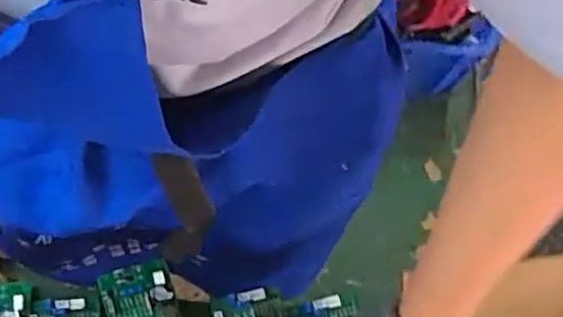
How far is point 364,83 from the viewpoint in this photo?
44.8cm

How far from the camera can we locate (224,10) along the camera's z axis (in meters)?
0.25

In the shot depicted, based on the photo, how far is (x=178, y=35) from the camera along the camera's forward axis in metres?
0.25

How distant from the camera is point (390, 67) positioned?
46.7 centimetres

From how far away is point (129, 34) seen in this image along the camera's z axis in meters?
0.23

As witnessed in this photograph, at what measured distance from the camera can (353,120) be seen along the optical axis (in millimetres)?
450

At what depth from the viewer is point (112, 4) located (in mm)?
219

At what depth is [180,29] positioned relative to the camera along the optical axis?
0.25m

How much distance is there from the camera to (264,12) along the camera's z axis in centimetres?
26.6
